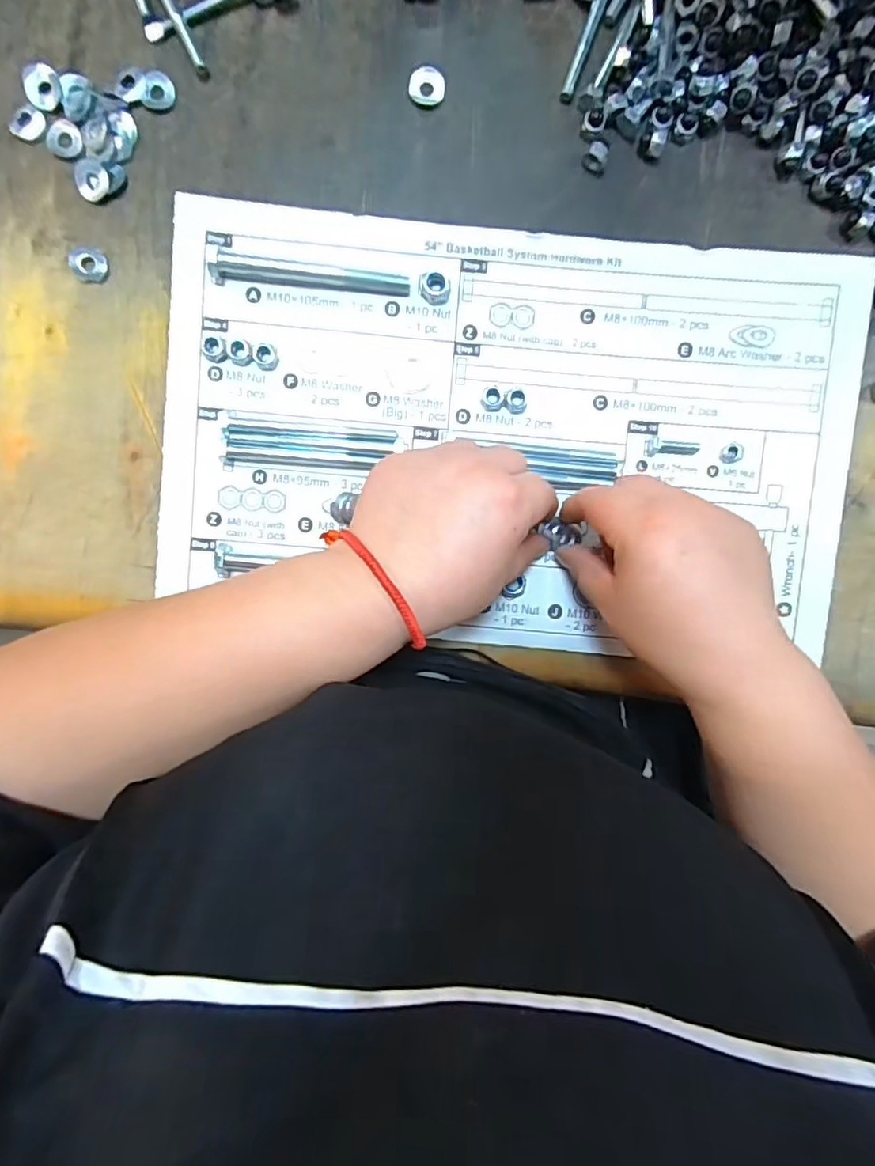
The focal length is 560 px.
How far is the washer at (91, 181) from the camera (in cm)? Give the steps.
Edge pixels: (92, 159), (92, 203)
Real span ≈ 2.5 cm
Span in pixels = 203 - 159 = 44 px
Depth = focal length · real span / span in pixels = 560 · 2.5 / 44 = 31.8 cm
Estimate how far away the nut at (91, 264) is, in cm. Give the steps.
Edge pixels: (68, 265), (109, 265)
Real span ≈ 2.4 cm
Span in pixels = 109 - 68 = 41 px
Depth = focal length · real span / span in pixels = 560 · 2.4 / 41 = 32.8 cm
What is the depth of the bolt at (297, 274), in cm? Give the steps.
Edge pixels: (207, 266), (408, 281)
Real span ≈ 11.5 cm
Span in pixels = √((408 - 207)² + (281 - 266)²) = 202 px
Depth = focal length · real span / span in pixels = 560 · 11.5 / 202 = 31.9 cm
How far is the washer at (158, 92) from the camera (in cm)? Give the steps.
Edge pixels: (158, 70), (158, 113)
Real span ≈ 2.4 cm
Span in pixels = 113 - 70 = 43 px
Depth = focal length · real span / span in pixels = 560 · 2.4 / 43 = 31.3 cm
